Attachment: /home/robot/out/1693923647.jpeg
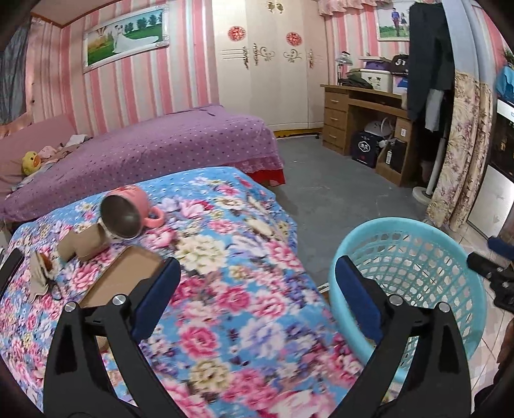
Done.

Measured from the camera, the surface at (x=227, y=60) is 176.8 cm away.
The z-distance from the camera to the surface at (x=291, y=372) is 11.8 cm.
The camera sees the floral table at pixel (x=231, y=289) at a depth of 19.3 cm.
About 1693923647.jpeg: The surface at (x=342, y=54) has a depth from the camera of 151.2 cm.
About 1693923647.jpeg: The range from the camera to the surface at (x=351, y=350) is 12.9 cm.
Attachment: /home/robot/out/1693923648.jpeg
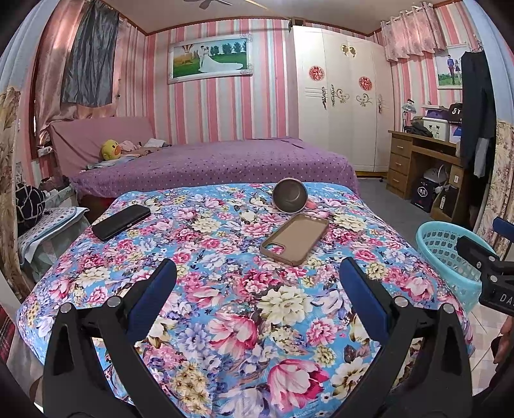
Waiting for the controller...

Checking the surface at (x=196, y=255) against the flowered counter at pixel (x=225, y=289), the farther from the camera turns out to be the surface at (x=196, y=255).
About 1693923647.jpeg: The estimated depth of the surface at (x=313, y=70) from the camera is 213.9 cm.
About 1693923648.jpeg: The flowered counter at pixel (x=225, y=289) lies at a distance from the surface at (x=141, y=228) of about 25.9 cm.
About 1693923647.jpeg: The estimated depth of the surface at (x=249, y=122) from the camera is 97.5 cm.
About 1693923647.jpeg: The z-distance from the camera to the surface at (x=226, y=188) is 35.1 cm.
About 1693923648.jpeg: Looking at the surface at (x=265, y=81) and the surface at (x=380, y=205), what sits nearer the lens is the surface at (x=380, y=205).
